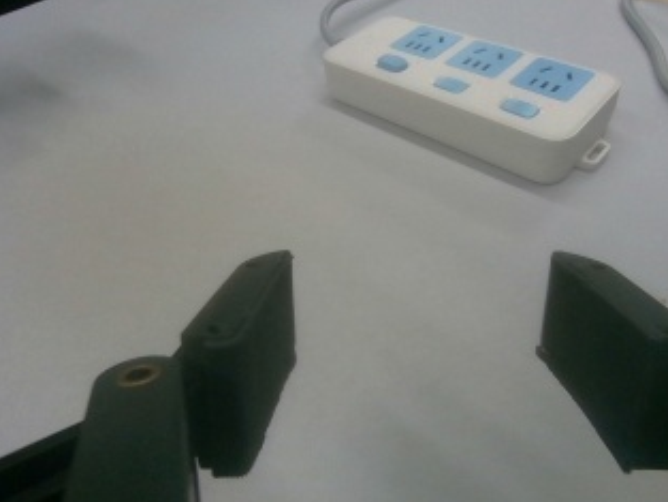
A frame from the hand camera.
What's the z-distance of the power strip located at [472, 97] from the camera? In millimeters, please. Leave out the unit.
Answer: 238
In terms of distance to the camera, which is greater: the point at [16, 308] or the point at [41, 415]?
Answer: point at [16, 308]
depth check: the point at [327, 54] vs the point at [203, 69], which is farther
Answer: point at [203, 69]
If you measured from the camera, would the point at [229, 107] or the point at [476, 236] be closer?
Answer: point at [476, 236]
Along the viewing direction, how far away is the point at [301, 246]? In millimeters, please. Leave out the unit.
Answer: 229
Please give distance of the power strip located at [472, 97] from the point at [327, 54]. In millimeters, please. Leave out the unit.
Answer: 102
